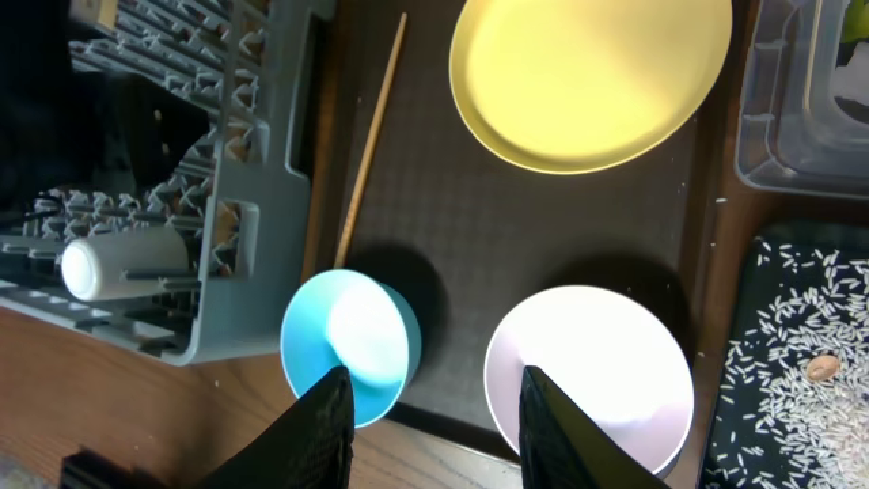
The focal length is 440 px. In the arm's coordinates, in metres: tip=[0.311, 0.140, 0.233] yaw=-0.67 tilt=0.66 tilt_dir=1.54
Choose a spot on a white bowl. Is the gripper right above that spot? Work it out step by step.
White bowl: pixel (577, 332)
Spot straight below the gripper: (570, 322)
Offset right in the picture: about 0.004 m
Offset up in the picture: about -0.006 m
Picture right, in the arm's axes = (cos(yaw), sin(yaw)) = (cos(-0.67), sin(-0.67)) = (0.784, -0.621)
Picture up, in the arm's axes = (-sin(yaw), cos(yaw)) = (0.621, 0.784)
Move = offset right * picture right + offset up * picture up = 0.004 * (0.784, -0.621) + (-0.006) * (0.621, 0.784) = (-0.001, -0.007) m
New position = tip + move = (0.311, 0.140) + (-0.001, -0.007) = (0.310, 0.133) m
Distance to move = sqrt((-0.001)^2 + (-0.007)^2) = 0.007 m
Lined up (within 0.02 m)? 0.007 < 0.02, so yes
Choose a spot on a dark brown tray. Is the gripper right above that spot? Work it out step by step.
Dark brown tray: pixel (481, 231)
Spot straight below the gripper: (570, 322)
Offset right in the picture: about -0.069 m
Offset up in the picture: about 0.066 m
Picture right, in the arm's axes = (cos(yaw), sin(yaw)) = (cos(-0.67), sin(-0.67)) = (0.784, -0.621)
Picture up, in the arm's axes = (-sin(yaw), cos(yaw)) = (0.621, 0.784)
Move = offset right * picture right + offset up * picture up = -0.069 * (0.784, -0.621) + 0.066 * (0.621, 0.784) = (-0.013, 0.095) m
New position = tip + move = (0.311, 0.140) + (-0.013, 0.095) = (0.298, 0.235) m
Distance to move = sqrt((-0.013)^2 + 0.095^2) = 0.096 m
Lined up (within 0.02 m)? 0.096 >= 0.02, so no
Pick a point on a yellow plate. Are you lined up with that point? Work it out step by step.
Yellow plate: pixel (584, 75)
Spot straight below the gripper: (570, 322)
Offset right in the picture: about 0.010 m
Offset up in the picture: about 0.175 m
Picture right, in the arm's axes = (cos(yaw), sin(yaw)) = (cos(-0.67), sin(-0.67)) = (0.784, -0.621)
Picture up, in the arm's axes = (-sin(yaw), cos(yaw)) = (0.621, 0.784)
Move = offset right * picture right + offset up * picture up = 0.010 * (0.784, -0.621) + 0.175 * (0.621, 0.784) = (0.117, 0.131) m
New position = tip + move = (0.311, 0.140) + (0.117, 0.131) = (0.428, 0.271) m
Distance to move = sqrt(0.117^2 + 0.131^2) = 0.176 m
Lined up (within 0.02 m)? 0.176 >= 0.02, so no
